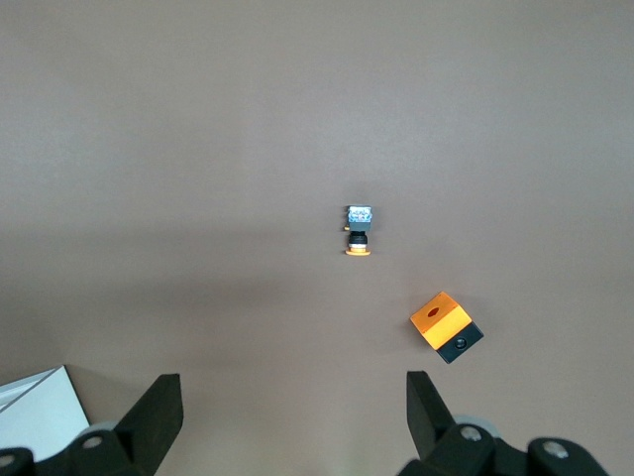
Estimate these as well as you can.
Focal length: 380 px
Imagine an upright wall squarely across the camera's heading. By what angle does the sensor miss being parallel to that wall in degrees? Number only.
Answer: 81
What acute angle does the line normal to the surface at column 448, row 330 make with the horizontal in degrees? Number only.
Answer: 86
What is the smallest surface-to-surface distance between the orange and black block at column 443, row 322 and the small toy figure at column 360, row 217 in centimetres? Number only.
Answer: 12.8
